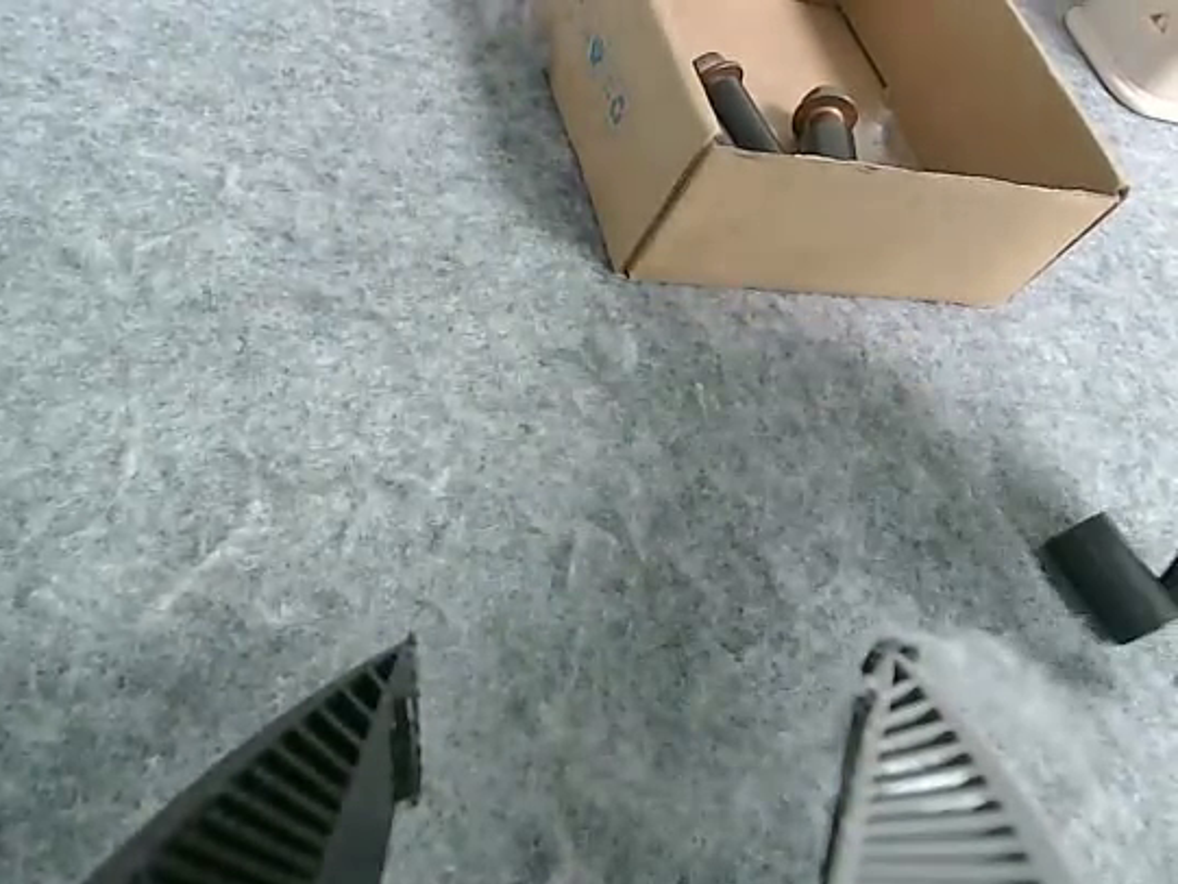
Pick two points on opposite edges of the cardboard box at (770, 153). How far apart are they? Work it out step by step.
True span ≈ 15.9 cm
Edge pixels: (575, 153), (1107, 153)
Apparent span = 1107 − 575 = 532 px
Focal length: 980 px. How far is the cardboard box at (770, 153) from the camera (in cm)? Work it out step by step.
Distance = focal length × true span / apparent span = 980 × 15.9 / 532 = 29.3 cm
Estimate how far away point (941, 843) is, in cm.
8.9
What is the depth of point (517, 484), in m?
0.23
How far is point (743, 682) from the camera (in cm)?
22.2
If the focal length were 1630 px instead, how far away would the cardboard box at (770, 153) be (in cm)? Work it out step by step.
Distance = focal length × true span / apparent span = 1630 × 15.9 / 532 = 48.7 cm
